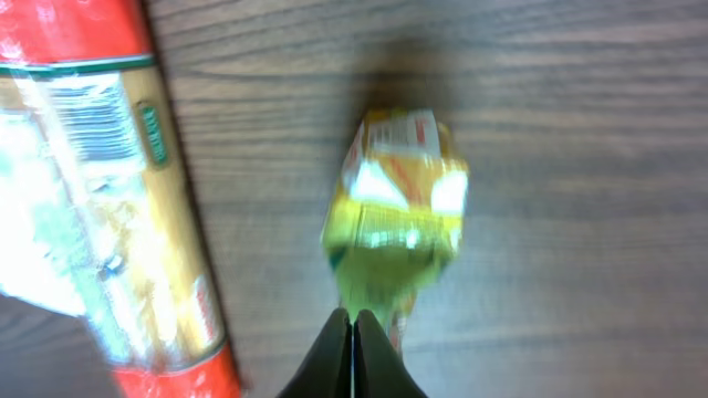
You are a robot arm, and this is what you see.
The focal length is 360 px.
nearer to lens (the spot at x=260, y=61 / the spot at x=658, y=292):
The spot at x=260, y=61.
the spot at x=575, y=301 camera depth:
204 millimeters.
sensor-to-spot at x=310, y=180 distance:
192 millimeters.
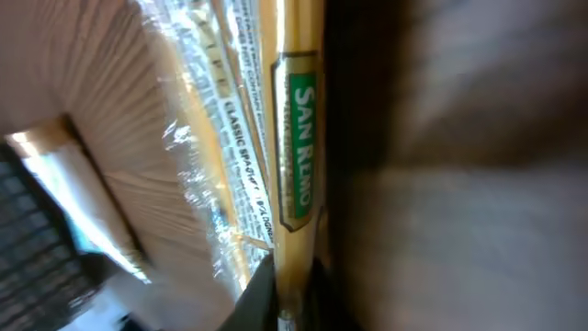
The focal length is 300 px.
nearer to lens (the spot at x=154, y=309 / the spot at x=243, y=87):
The spot at x=243, y=87.
the spot at x=455, y=184 camera depth:
91 millimeters.
sensor-to-spot at x=231, y=91 distance:
130 millimeters.
